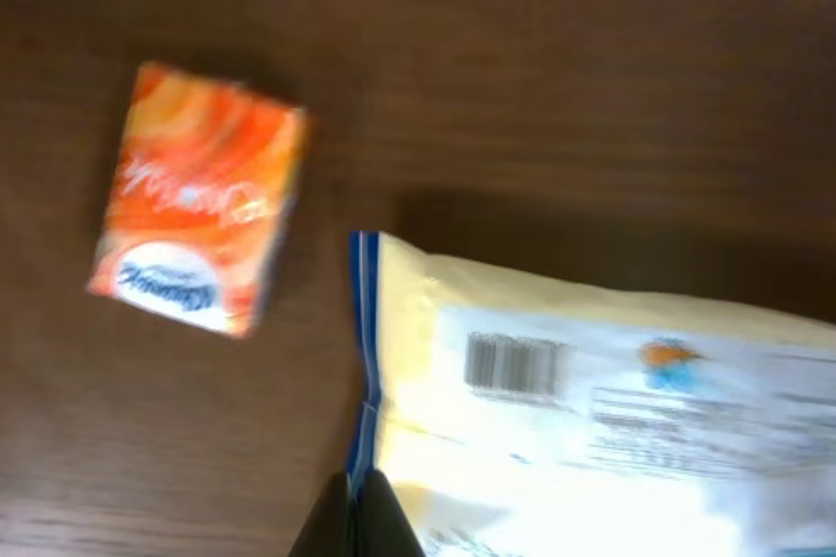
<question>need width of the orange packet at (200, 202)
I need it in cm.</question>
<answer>To fit around the orange packet at (200, 202), the fingers should spread 5.1 centimetres.</answer>
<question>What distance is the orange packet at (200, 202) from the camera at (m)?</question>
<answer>Looking through the camera, the orange packet at (200, 202) is about 0.163 metres away.</answer>
